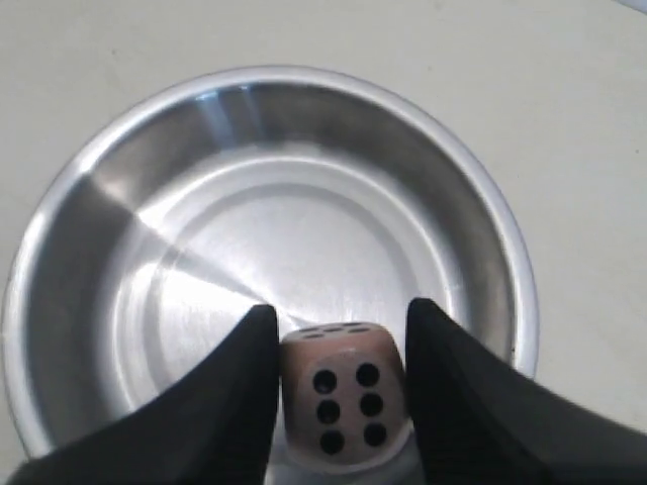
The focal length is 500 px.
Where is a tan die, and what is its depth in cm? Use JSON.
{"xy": [341, 394], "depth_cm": 10.9}
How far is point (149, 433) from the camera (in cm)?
6.5
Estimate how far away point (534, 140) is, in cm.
23.4
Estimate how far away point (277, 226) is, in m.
0.220
